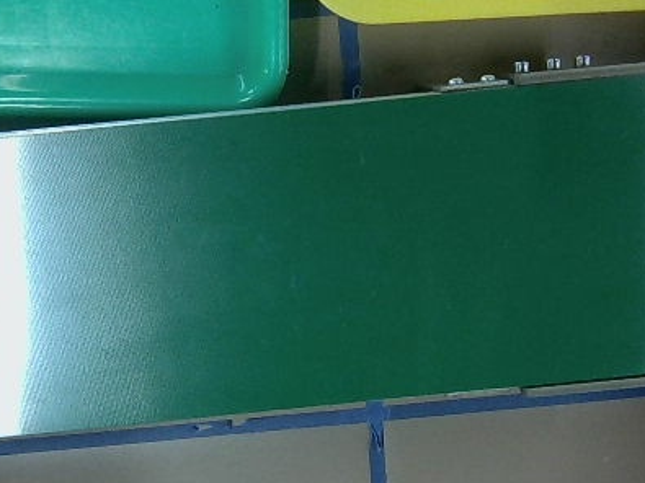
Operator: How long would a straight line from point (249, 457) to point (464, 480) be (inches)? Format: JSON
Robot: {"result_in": 5.3}
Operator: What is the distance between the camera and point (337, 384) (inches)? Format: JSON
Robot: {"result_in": 14.8}
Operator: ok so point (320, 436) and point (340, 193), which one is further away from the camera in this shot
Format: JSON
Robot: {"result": "point (320, 436)"}
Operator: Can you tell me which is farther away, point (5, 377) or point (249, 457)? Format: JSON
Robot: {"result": "point (249, 457)"}
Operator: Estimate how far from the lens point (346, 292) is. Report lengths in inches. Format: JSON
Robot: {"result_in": 14.4}
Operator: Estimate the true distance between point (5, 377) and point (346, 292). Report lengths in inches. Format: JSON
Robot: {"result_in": 6.8}
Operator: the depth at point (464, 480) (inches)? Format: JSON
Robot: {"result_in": 18.5}
